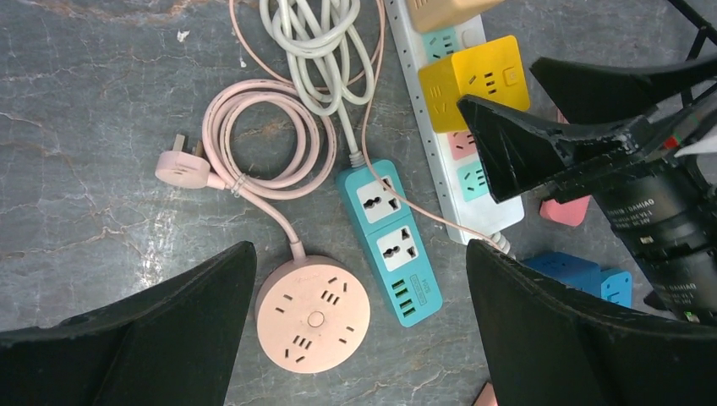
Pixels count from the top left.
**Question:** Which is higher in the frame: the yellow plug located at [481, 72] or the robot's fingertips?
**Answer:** the yellow plug located at [481, 72]

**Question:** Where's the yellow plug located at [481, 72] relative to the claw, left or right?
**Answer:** right

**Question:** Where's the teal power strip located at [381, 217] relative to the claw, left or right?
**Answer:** right

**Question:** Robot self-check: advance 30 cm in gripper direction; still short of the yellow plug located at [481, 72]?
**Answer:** nope

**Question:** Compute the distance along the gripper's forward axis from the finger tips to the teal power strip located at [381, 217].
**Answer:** 4.6 in

